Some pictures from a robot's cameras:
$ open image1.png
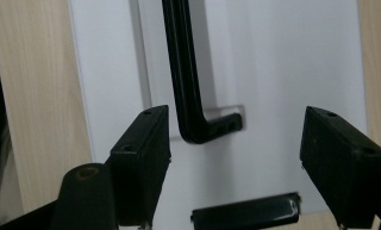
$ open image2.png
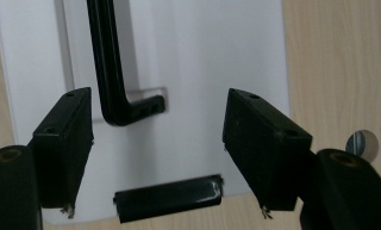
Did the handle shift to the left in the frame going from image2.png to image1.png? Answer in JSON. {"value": "no"}
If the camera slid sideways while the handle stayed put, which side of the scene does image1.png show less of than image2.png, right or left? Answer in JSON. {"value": "right"}
